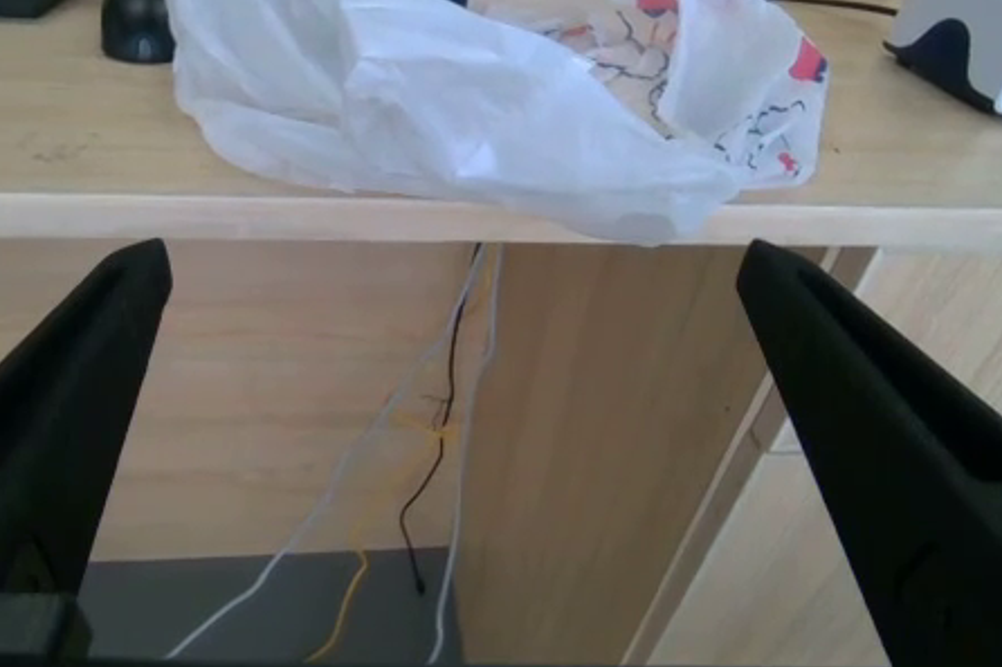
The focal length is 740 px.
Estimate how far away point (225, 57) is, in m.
0.29
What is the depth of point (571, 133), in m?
0.19
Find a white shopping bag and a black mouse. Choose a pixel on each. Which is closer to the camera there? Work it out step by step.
White shopping bag: pixel (598, 99), depth ≈ 19.1 cm
Black mouse: pixel (140, 43), depth ≈ 37.4 cm
Compare the depths: 19.1 < 37.4
Closer: white shopping bag
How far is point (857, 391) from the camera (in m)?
0.10
